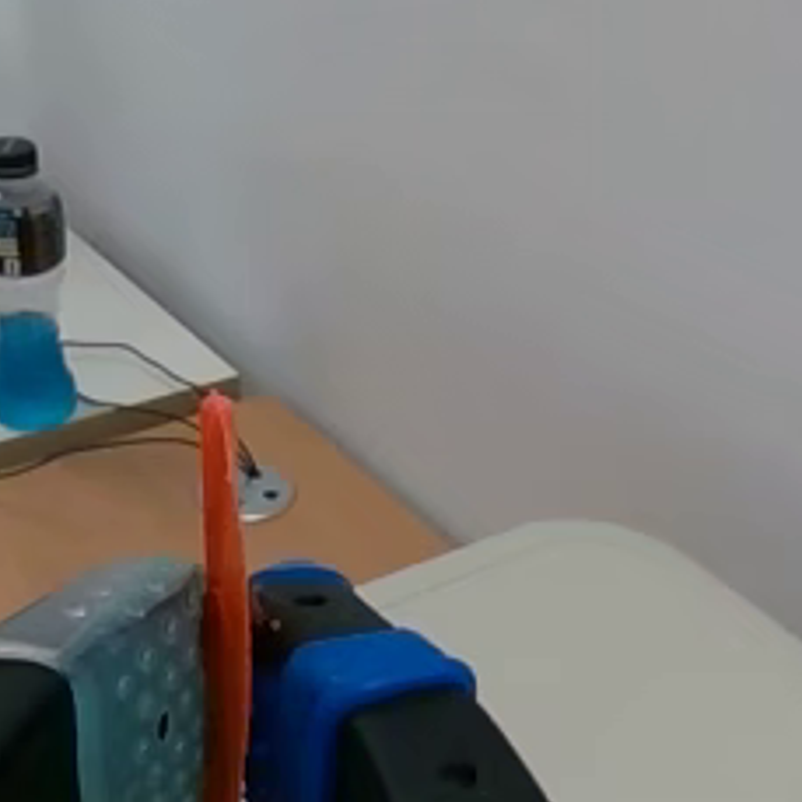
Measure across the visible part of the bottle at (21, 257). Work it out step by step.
Real span ≈ 22.7 cm
Endpoints: (8, 137), (40, 429)
Span in pixels = √((40 - 8)² + (429 - 137)²) = 294 px
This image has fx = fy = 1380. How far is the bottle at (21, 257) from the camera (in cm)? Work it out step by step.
Distance = focal length × real span / span in pixels = 1380 × 22.7 / 294 = 106.6 cm
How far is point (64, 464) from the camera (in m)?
1.063
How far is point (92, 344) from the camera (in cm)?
118.8
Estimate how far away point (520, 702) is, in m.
0.578
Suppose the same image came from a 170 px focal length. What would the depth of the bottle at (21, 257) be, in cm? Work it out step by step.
Distance = focal length × real span / span in pixels = 170 × 22.7 / 294 = 13.1 cm
